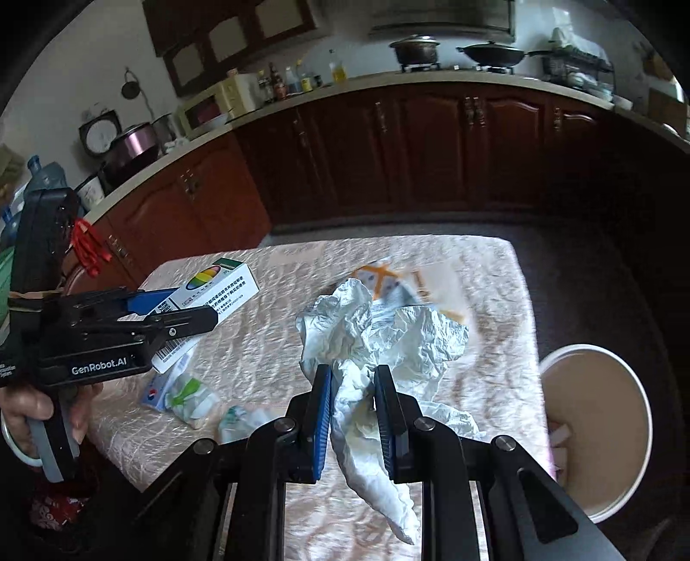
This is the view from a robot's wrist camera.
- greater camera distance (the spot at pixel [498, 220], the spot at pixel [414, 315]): The spot at pixel [498, 220].
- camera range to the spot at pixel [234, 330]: 36 cm.
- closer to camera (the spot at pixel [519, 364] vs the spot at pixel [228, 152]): The spot at pixel [519, 364].
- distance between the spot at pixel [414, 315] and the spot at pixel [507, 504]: 12 cm.
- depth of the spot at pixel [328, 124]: 105 cm.
